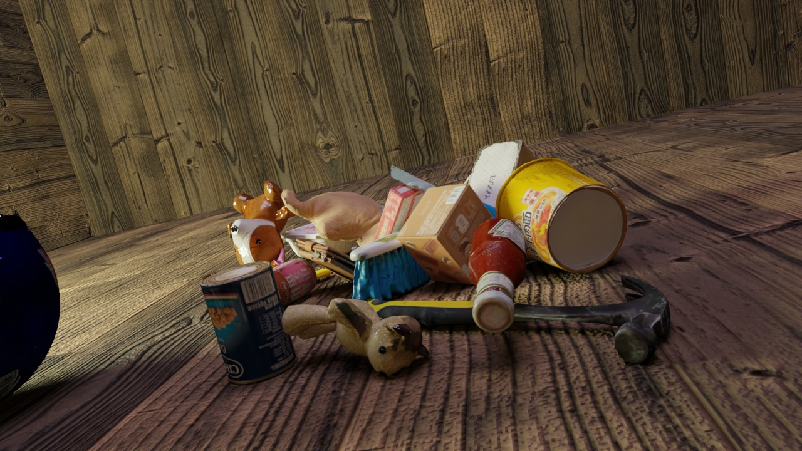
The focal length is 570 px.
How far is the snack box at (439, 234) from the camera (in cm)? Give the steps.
Endpoints: (446, 185), (446, 282)
Real size ≈ 12.8 cm
Size in the image = 282 − 185 = 97 px
Depth = focal length × real size / size in the image = 570 × 12.8 / 97 = 75.2 cm
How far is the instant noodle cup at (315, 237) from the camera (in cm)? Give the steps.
Endpoints: (289, 245), (355, 242)
Real size ≈ 13.3 cm
Size in the image = √((355 − 289)² + (245 − 242)²) = 66 px
Depth = focal length × real size / size in the image = 570 × 13.3 / 66 = 114.9 cm
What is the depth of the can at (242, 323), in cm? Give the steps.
Endpoints: (233, 267), (265, 379)
Real size ≈ 12.3 cm
Size in the image = √((265 − 233)² + (379 − 267)²) = 116 px
Depth = focal length × real size / size in the image = 570 × 12.3 / 116 = 60.4 cm
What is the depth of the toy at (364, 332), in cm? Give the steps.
Endpoints: (294, 305), (426, 357)
Real size ≈ 13.9 cm
Size in the image = √((426 − 294)² + (357 − 305)²) = 142 px
Depth = focal length × real size / size in the image = 570 × 13.9 / 142 = 55.8 cm
